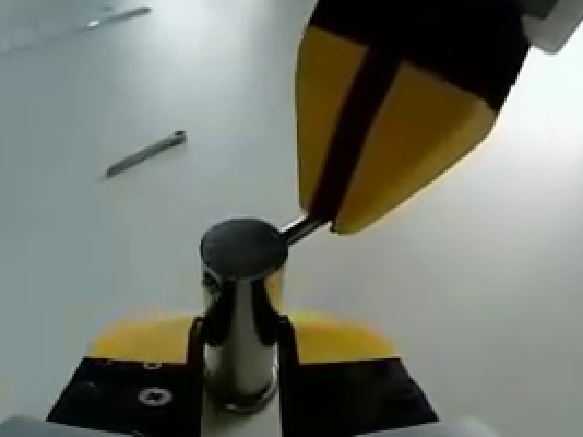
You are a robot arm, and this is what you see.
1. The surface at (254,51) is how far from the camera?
35.9 cm
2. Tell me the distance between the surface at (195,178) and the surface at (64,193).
6.6 cm
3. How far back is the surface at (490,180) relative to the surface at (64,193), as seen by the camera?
3.9 cm
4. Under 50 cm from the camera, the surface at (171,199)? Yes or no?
Yes
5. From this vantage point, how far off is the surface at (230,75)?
31.8 cm
